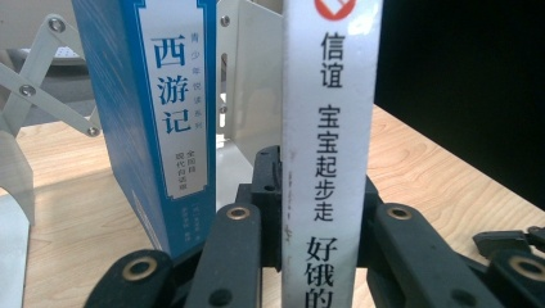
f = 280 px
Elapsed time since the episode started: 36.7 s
**How much distance separates the camera from the pale metal divider at pixel x=250, y=96?**
approx. 11.6 inches

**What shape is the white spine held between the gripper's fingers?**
It is a long, narrow rectangle.

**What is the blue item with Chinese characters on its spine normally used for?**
Reading

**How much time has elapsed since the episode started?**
36.7 seconds

**How far is the surface at x=476, y=200 from where the picture was taken?**
approx. 13.3 inches

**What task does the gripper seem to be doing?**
It seems to be picking up or placing a book at a desktop bookend.

**From the camera, how far is the surface at x=32, y=27?**
approx. 42.8 inches

**Give the 3D distance separating the surface at x=54, y=131 and the surface at x=21, y=48.**
approx. 44.9 inches

